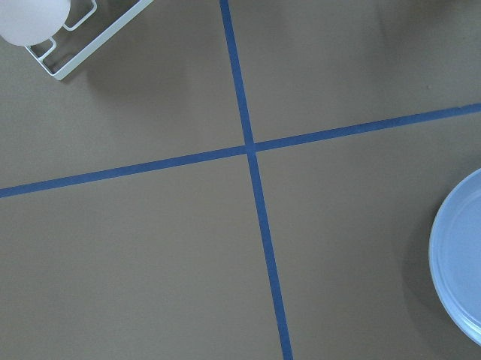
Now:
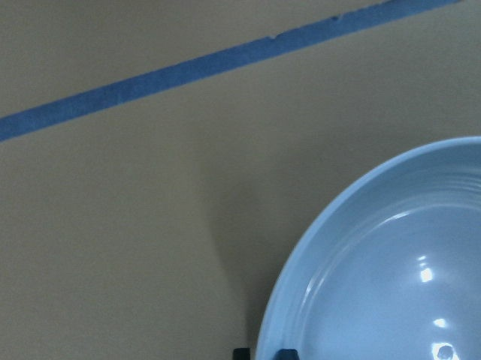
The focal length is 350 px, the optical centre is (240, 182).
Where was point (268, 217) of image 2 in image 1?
[451, 182]
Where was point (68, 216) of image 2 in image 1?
[367, 168]
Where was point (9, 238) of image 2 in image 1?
[342, 173]
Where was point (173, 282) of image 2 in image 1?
[406, 203]
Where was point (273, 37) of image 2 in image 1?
[461, 107]
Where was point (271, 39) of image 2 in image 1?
[460, 107]
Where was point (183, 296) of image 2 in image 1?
[410, 210]
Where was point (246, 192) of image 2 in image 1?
[442, 170]
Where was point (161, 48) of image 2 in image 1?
[413, 106]
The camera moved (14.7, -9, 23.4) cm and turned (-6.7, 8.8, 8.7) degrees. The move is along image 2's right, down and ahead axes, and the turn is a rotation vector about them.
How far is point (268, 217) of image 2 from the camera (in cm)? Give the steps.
In image 1: (451, 182)
Lens distortion: small
Without the rotation = (451, 182) rotated by (6.7, -8.8, -8.7) degrees = (380, 116)
Shift in x = 380 − 268 = 112 px
Pixels from centre = 380 − 240 = 140 px
Depth = (focal length × move right − pixels from centre × move ahead) ÷ shift = (350 × 14.7 − 140 × 23.4) ÷ 112 = (5145 − 3276) ÷ 112 = 1869 ÷ 112 = 16.7 cm
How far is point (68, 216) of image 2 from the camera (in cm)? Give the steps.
In image 1: (367, 168)
Lens distortion: small
Without the rotation = (367, 168) rotated by (6.7, -8.8, -8.7) degrees = (304, 114)
Shift in x = 304 − 68 = 236 px
Pixels from centre = 304 − 240 = 64 px
Depth = (focal length × move right − pixels from centre × move ahead) ÷ shift = (350 × 14.7 − 64 × 23.4) ÷ 236 = (5145 − 1497.6) ÷ 236 = 3647.4 ÷ 236 = 15.5 cm
